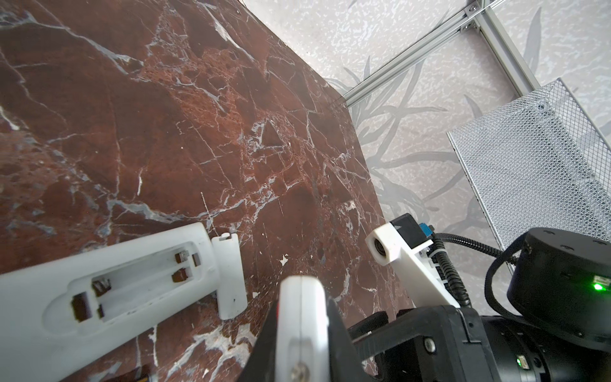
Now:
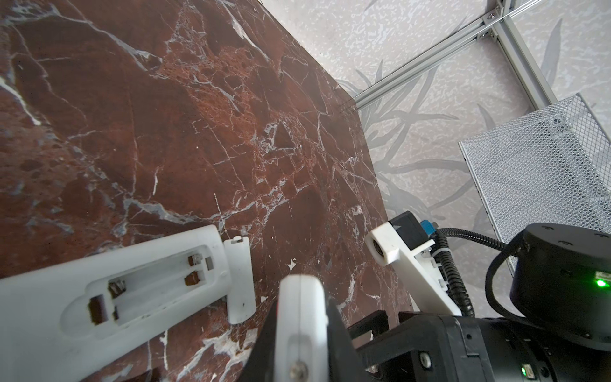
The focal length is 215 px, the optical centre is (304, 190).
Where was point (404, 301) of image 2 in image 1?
[402, 294]
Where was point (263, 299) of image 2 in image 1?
[254, 294]
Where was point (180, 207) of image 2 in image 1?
[166, 206]
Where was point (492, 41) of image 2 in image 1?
[475, 33]
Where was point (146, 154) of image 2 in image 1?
[130, 156]
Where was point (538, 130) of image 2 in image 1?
[524, 116]
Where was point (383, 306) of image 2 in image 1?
[380, 299]
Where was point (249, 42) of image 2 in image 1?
[232, 44]
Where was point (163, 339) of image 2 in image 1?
[152, 336]
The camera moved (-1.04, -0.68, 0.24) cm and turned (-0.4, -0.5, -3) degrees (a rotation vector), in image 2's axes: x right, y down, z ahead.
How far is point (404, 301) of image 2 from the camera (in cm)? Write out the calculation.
Same point in image 1: (402, 294)
Lens distortion: small, but non-square pixels can throw off triangulation
Estimated depth ≈ 47.6 cm
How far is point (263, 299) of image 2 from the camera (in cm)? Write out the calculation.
Same point in image 1: (254, 294)
Lens distortion: small, but non-square pixels can throw off triangulation
Estimated depth ≈ 19.4 cm
